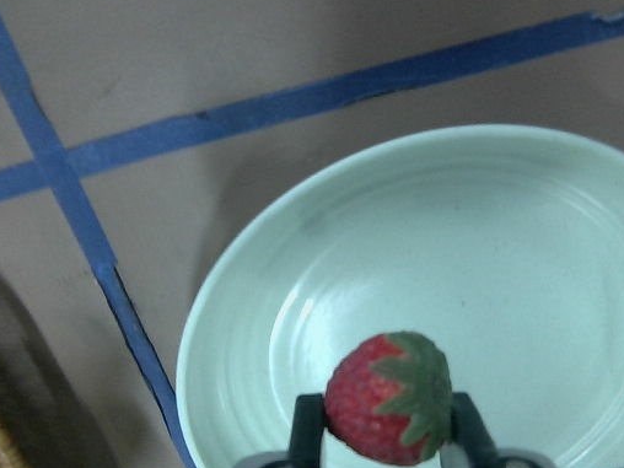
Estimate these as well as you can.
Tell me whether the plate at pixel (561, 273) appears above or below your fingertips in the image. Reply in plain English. The plate at pixel (561, 273) appears above the fingertips in the image.
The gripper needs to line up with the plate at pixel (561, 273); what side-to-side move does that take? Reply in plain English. The left/right gap between the gripper fingers and the plate at pixel (561, 273) measures 6.6 centimetres to the right.
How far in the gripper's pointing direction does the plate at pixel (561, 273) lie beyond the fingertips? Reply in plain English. The gripper's remaining advance to be level with the plate at pixel (561, 273) is 5.9 centimetres.
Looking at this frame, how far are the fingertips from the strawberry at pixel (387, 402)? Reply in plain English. Measured from the fingertips, the strawberry at pixel (387, 402) is 3.3 centimetres away.
